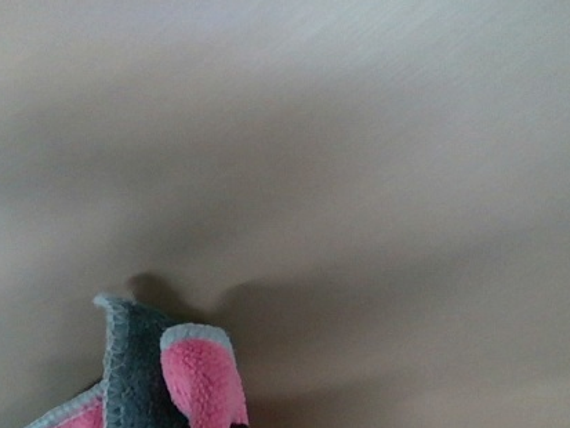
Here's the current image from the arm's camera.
the spot at [240, 221] distance from lens	0.150 m
the spot at [354, 50] distance from lens	0.140 m
the spot at [66, 216] distance from lens	0.149 m
the spot at [235, 64] distance from lens	0.141 m
the spot at [405, 79] distance from lens	0.142 m
the spot at [8, 159] distance from lens	0.145 m
